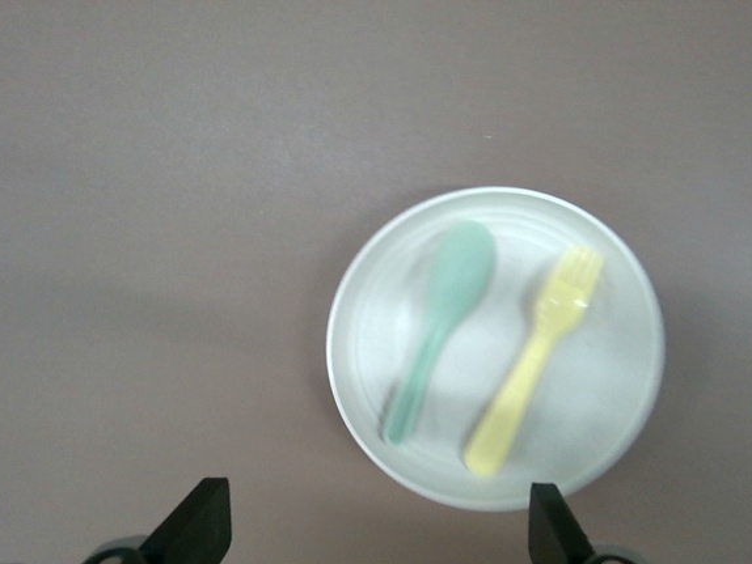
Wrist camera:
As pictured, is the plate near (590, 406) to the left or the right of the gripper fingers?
right

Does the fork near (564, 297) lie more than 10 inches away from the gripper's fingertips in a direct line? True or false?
false

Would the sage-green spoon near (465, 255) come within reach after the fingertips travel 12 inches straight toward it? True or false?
true

